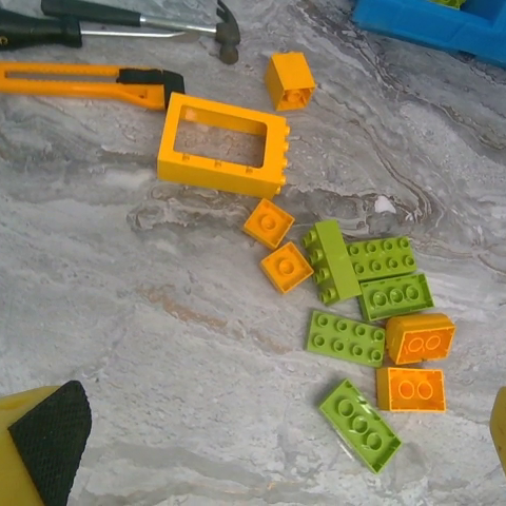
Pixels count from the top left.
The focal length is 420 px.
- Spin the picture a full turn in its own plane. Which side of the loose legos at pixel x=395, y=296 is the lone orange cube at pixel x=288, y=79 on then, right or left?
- left
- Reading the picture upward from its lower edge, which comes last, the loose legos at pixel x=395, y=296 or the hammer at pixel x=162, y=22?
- the hammer
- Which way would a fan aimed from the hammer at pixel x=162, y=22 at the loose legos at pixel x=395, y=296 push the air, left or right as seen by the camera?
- right
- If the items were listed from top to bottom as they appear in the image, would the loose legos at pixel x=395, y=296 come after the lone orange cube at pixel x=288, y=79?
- yes
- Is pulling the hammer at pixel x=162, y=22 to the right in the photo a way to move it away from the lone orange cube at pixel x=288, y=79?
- no
